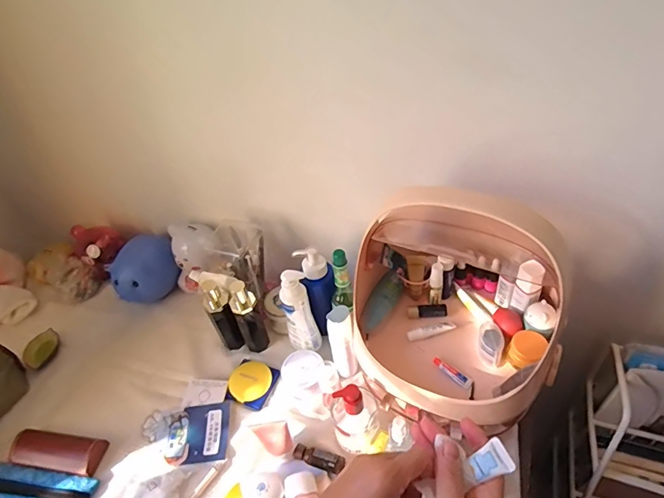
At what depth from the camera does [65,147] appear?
3.489ft

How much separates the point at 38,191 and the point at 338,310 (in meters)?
0.929

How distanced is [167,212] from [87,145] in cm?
36.4

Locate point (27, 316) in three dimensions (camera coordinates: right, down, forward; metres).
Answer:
(-0.686, 0.152, 0.980)

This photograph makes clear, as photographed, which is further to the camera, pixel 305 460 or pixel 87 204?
pixel 87 204

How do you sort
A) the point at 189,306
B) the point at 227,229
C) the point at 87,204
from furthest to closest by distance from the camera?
1. the point at 87,204
2. the point at 189,306
3. the point at 227,229

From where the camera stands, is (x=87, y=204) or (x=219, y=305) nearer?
(x=219, y=305)

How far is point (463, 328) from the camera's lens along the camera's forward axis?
2.265 ft

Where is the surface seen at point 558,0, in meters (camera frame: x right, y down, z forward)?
(0.284, -0.311, 0.545)

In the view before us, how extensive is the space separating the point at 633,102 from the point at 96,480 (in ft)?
3.205

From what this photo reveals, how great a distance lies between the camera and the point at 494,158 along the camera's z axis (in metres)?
0.671

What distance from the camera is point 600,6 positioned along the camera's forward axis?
536 millimetres

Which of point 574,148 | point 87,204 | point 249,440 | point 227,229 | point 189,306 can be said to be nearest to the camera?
point 574,148

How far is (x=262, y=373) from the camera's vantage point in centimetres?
79.7

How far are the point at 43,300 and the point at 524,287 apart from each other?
1.058 metres

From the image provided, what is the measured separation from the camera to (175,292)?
3.201 feet

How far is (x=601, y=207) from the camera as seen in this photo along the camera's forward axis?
647 millimetres

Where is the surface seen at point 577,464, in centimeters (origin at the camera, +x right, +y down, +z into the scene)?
(46.2, 40.5, 81.8)

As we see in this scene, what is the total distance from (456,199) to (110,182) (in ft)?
3.408

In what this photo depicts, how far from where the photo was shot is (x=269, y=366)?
831mm

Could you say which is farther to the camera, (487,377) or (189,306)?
(189,306)

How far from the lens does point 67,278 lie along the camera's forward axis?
0.975 m

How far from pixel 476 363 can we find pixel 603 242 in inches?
10.56
